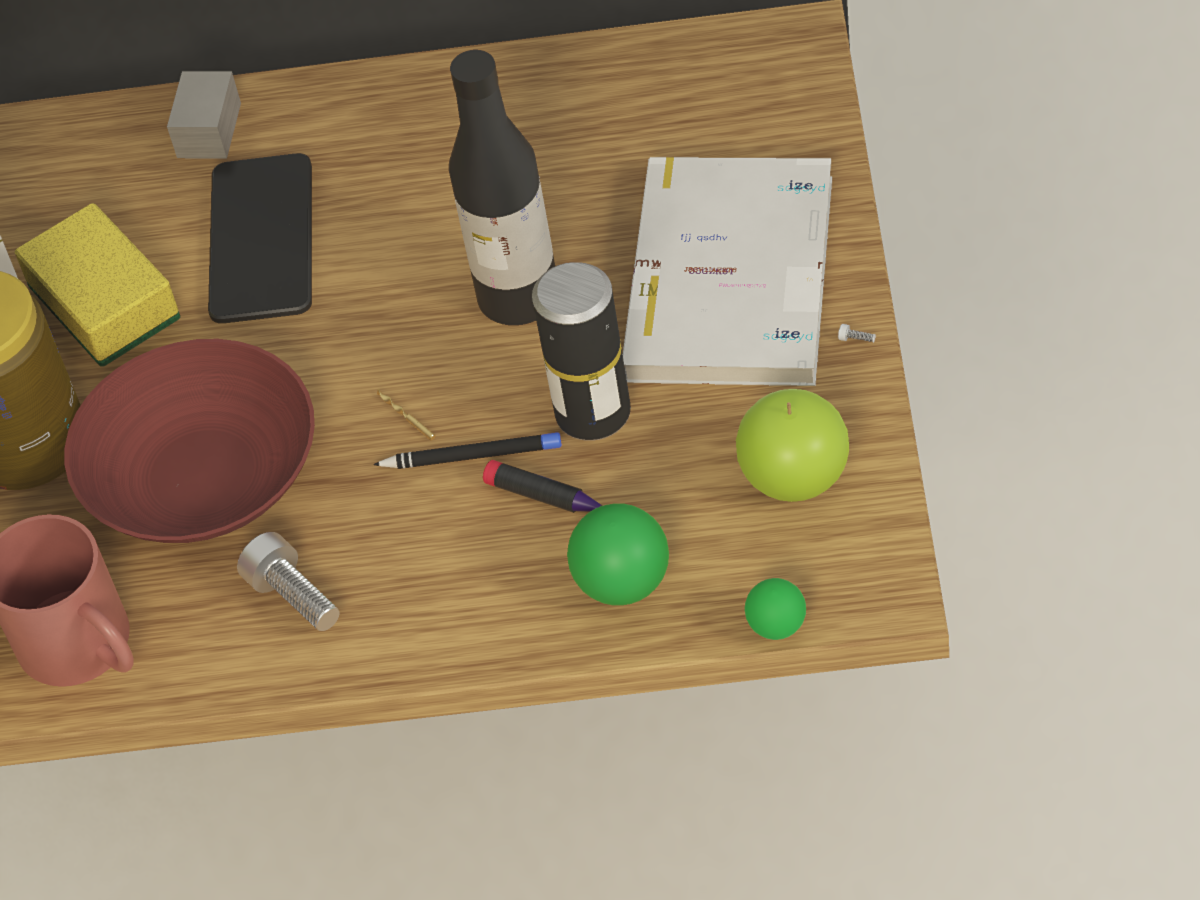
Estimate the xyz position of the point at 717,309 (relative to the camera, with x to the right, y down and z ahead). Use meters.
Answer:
(0.082, -0.098, 2.018)

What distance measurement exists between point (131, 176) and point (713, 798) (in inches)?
33.48

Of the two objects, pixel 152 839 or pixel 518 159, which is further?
pixel 152 839

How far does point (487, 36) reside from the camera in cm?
232.2

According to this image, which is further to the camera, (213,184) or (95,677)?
(213,184)

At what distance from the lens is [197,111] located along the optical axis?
2.17 meters

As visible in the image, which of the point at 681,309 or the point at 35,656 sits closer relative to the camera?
the point at 35,656

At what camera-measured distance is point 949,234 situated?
3.05 m

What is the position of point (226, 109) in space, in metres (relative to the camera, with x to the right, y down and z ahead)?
(-0.283, -0.258, 2.183)

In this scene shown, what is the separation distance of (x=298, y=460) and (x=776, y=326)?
0.34m

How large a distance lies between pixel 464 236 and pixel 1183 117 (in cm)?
134.4

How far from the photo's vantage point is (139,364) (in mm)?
2018

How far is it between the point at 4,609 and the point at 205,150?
479mm

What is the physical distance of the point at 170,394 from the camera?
79.85 inches

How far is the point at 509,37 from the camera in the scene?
2.33 meters

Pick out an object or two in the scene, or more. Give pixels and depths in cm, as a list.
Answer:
- marker [537, 487]: 194.5 cm
- book [729, 272]: 203.8 cm

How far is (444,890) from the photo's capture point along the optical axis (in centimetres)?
263.7

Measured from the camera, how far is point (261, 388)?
201.6 centimetres
